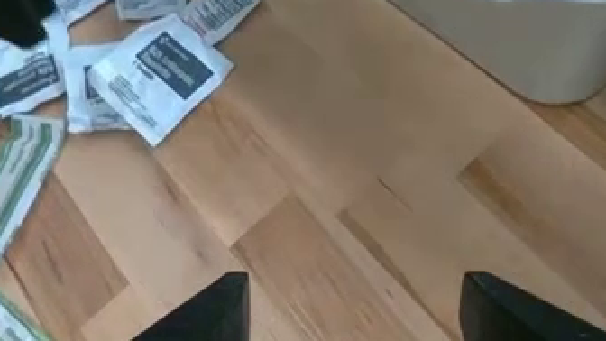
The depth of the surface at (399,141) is 254 mm.
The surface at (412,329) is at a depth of 223 mm.
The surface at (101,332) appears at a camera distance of 253 mm.
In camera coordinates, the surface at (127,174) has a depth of 281 mm.
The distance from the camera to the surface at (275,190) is 259 mm.
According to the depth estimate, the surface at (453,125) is 250 mm from the camera.
